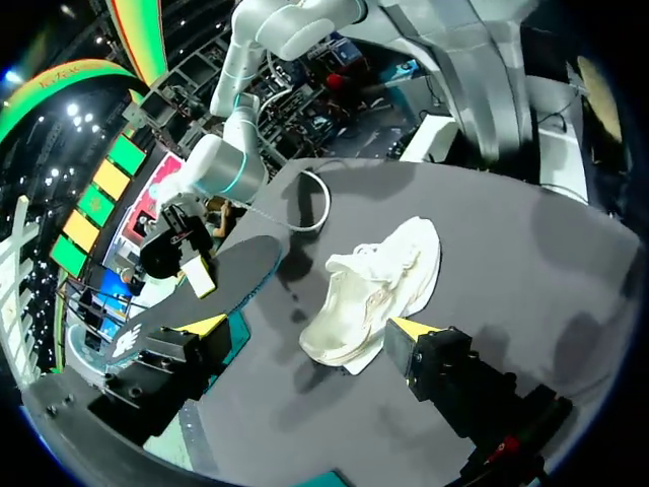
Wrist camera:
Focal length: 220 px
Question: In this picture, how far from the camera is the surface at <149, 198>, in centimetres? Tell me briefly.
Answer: From the lens, the surface at <149, 198> is about 441.4 centimetres away.

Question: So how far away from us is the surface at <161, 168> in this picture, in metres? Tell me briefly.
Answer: The camera is separated from the surface at <161, 168> by 4.378 metres.

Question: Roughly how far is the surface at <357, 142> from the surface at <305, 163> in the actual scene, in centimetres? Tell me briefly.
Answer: The distance from the surface at <357, 142> to the surface at <305, 163> is 162.1 centimetres.

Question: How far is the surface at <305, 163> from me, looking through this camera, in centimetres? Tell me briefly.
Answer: Looking through the camera, the surface at <305, 163> is about 88.6 centimetres away.

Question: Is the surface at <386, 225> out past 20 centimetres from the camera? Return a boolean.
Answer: true

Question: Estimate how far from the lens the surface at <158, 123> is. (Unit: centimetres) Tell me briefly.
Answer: The surface at <158, 123> lies at roughly 152.9 centimetres from the camera.

